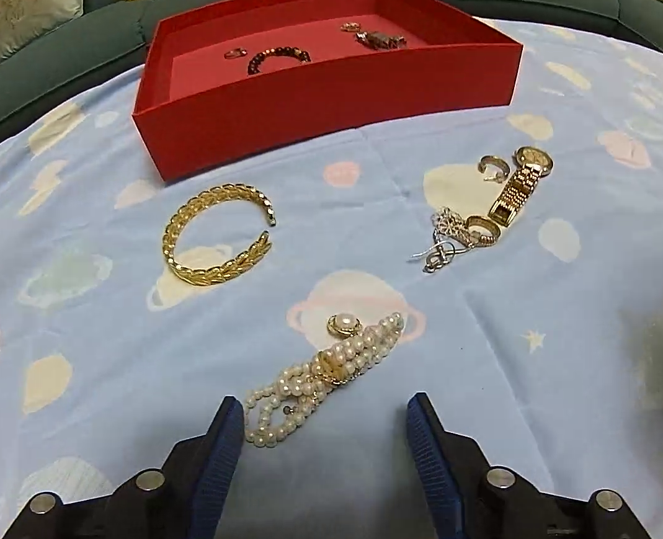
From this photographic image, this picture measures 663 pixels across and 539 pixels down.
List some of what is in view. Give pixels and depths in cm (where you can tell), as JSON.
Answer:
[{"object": "red tray", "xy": [326, 99], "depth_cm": 20.0}, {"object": "gold bangle", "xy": [216, 242]}, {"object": "pearl bracelet", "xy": [326, 374]}, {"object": "gold watch", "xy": [516, 184], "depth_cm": 18.4}]

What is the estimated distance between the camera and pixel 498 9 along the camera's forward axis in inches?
30.17

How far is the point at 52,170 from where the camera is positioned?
0.248 meters

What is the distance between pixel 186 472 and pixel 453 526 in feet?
0.201

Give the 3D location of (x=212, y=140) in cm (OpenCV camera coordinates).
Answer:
(-6.5, -7.2, 19.8)

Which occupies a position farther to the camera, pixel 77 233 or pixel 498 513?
pixel 77 233

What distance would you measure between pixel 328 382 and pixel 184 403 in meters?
0.055

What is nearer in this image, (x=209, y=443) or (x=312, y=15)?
(x=209, y=443)

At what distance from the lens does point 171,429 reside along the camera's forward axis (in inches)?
4.89

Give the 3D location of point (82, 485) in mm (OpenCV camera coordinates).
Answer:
(-98, 81, 109)

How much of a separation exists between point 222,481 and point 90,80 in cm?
95.8

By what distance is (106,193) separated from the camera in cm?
21.5

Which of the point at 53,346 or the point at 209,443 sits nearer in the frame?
the point at 209,443

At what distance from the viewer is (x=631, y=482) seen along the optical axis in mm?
95

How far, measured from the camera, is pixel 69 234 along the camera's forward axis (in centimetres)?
19.7

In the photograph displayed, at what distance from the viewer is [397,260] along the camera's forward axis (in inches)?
6.39

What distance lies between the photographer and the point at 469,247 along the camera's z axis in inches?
6.45

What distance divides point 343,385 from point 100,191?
201 mm
